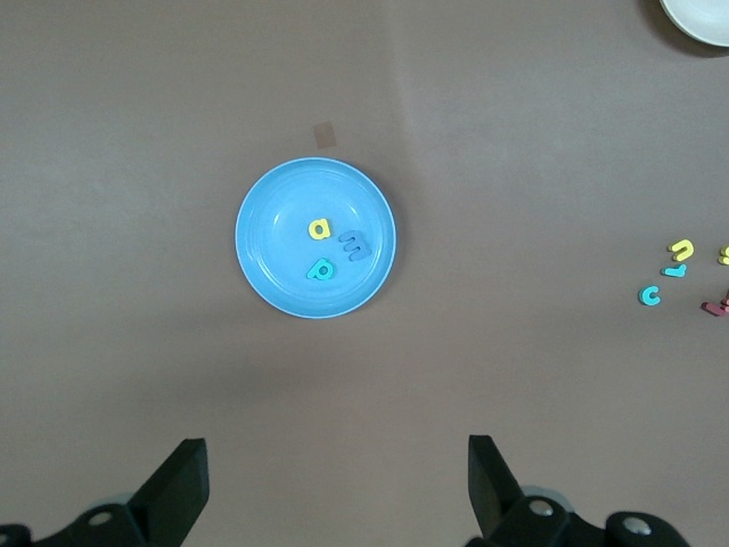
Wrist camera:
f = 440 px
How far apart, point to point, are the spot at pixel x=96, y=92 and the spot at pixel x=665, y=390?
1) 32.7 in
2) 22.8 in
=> 1) 32.7 in
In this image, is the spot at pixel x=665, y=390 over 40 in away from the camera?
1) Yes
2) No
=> 2) No
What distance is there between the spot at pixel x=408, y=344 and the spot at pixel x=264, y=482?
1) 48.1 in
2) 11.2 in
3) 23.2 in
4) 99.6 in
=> 2) 11.2 in
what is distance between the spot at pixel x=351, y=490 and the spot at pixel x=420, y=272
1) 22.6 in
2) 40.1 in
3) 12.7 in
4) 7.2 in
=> 3) 12.7 in
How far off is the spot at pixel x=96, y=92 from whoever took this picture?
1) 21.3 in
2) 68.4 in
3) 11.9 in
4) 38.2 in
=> 1) 21.3 in
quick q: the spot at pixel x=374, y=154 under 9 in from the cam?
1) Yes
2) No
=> 2) No
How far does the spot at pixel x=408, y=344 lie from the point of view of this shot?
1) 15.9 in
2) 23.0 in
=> 2) 23.0 in
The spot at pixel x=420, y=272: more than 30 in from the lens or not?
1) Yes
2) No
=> 2) No
